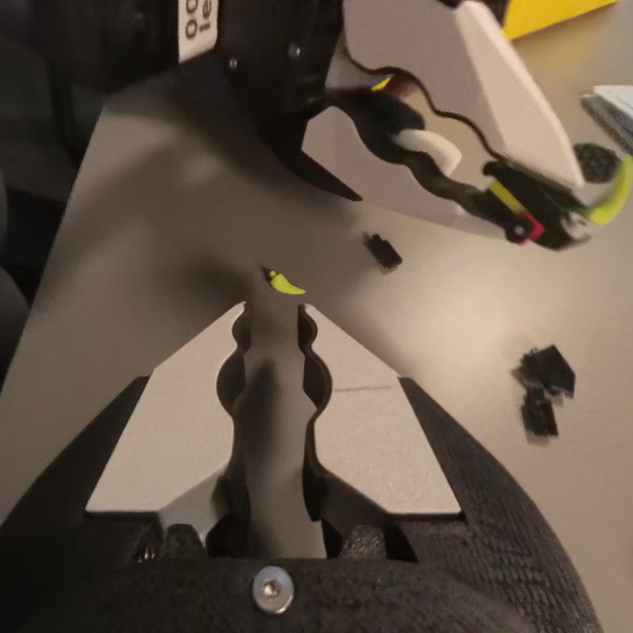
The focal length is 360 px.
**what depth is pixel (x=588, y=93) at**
296mm

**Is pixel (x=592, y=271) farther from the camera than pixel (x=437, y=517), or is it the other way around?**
pixel (x=592, y=271)

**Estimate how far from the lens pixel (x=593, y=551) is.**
143mm

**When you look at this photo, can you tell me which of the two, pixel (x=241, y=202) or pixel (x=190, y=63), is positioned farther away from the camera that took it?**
pixel (x=190, y=63)

